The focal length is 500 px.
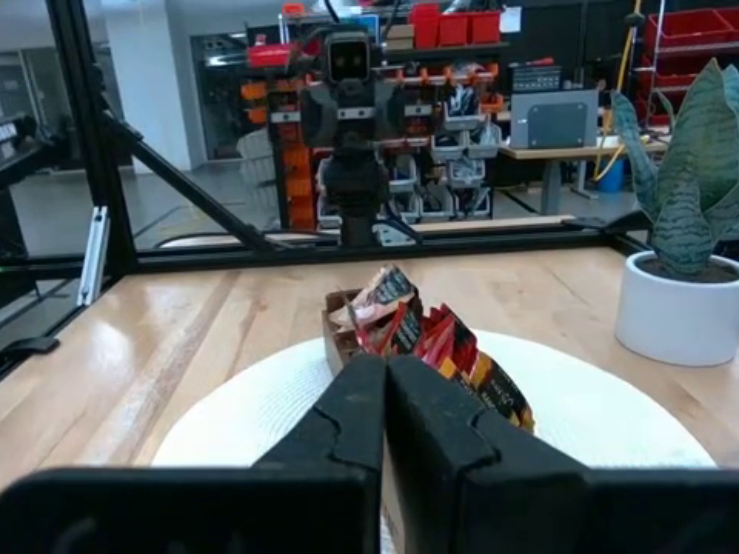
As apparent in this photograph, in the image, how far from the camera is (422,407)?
0.08 metres

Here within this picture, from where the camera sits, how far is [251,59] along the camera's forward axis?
8.071 ft

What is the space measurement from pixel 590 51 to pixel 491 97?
1.56 meters

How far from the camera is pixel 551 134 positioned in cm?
230.3

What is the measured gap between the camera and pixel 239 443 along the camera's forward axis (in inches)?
14.28

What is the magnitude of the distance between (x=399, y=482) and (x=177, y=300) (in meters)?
0.59

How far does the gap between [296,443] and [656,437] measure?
0.37 meters

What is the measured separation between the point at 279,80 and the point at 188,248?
6.295ft

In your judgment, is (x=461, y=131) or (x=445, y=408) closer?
(x=445, y=408)

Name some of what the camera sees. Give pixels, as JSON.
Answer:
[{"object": "tea", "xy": [424, 339]}]

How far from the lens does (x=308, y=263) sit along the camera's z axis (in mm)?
735

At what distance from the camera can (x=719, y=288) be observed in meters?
0.42

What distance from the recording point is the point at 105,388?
1.462 feet

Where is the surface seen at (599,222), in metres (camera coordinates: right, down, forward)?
(0.339, -0.081, 0.769)

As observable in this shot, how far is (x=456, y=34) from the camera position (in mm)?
2605

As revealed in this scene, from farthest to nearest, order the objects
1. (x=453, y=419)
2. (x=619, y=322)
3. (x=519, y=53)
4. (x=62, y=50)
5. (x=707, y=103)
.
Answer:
(x=519, y=53) > (x=62, y=50) > (x=619, y=322) > (x=707, y=103) > (x=453, y=419)

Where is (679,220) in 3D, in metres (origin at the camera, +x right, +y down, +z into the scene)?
(0.251, -0.046, 0.425)

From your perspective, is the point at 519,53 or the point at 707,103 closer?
the point at 707,103
